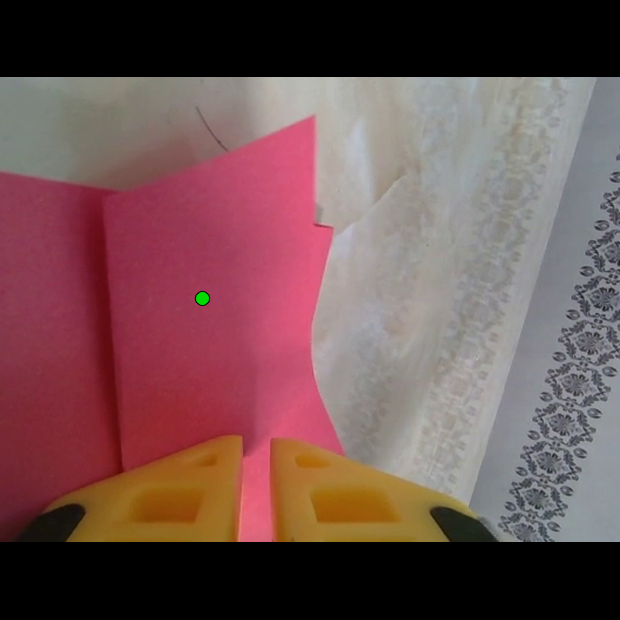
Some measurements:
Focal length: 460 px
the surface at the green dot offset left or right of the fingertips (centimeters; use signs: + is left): 1.0
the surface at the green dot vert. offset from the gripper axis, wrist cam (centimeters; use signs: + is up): 3.6
